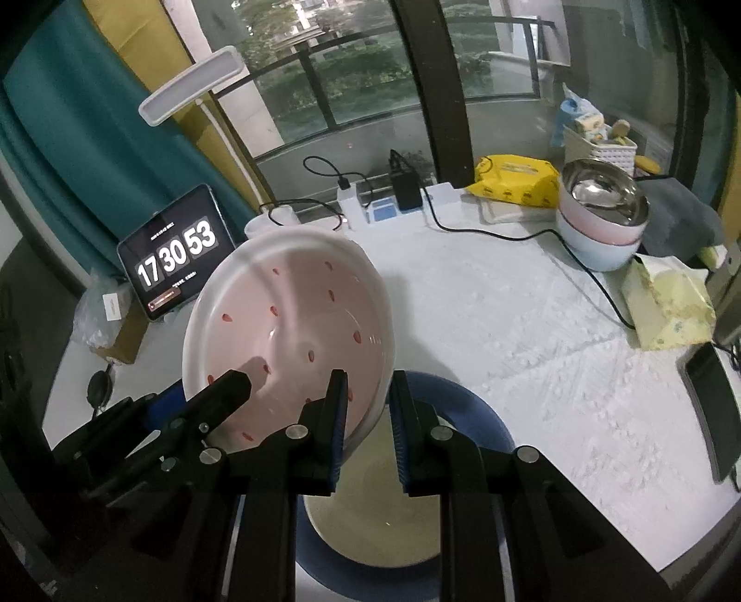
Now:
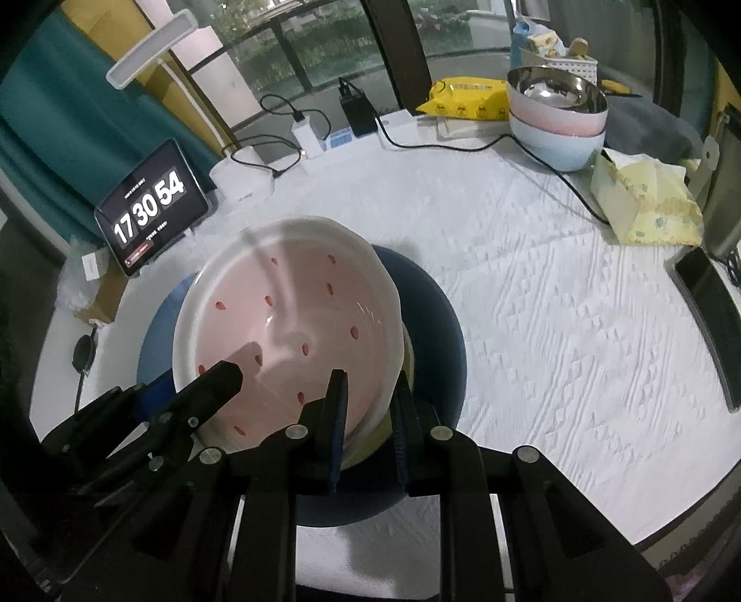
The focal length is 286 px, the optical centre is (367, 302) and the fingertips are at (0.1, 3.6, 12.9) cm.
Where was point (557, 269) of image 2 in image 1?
[587, 376]
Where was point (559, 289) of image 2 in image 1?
[586, 395]
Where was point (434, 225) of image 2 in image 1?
[481, 326]
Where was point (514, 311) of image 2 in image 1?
[548, 417]
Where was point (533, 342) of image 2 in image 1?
[560, 444]
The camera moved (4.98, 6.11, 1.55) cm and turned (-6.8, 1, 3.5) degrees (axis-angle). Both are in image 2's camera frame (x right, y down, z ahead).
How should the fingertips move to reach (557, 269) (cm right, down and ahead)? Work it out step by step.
Match in image 1: (587, 376)
Lens distortion: too large to triangulate
Depth ≈ 20.3 cm
Right of the camera ≈ 16.3 cm
Down from the camera ≈ -2.8 cm
From the fingertips = (right, down, depth) − fingertips = (16.3, -2.8, 20.3) − (0.1, 3.6, 12.9) = (16.2, -6.4, 7.4) cm
Between the fingers? no
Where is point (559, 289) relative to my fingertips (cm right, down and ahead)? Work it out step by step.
Match in image 1: (586, 395)
Lens distortion: too large to triangulate
Depth ≈ 19.4 cm
Right of the camera ≈ 15.7 cm
Down from the camera ≈ -1.1 cm
From the fingertips = (right, down, depth) − fingertips = (15.7, -1.1, 19.4) − (0.1, 3.6, 12.9) = (15.6, -4.7, 6.5) cm
Between the fingers? no
